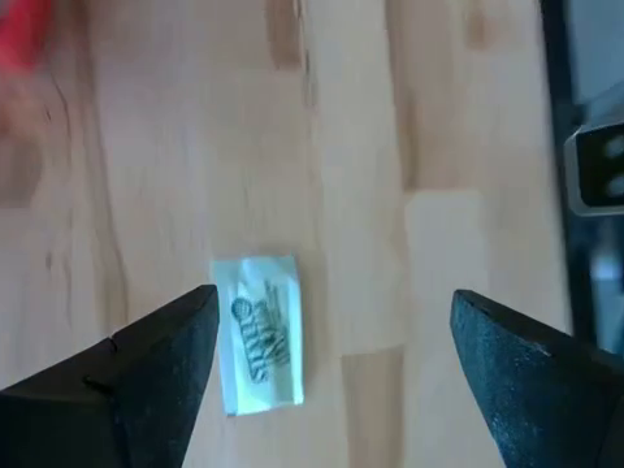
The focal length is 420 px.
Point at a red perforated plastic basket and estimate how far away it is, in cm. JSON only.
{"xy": [1, 40], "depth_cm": 14.5}
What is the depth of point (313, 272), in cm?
18.6
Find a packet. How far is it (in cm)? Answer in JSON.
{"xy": [258, 285], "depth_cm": 17.6}
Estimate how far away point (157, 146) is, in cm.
16.6
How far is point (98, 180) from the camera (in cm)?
15.9
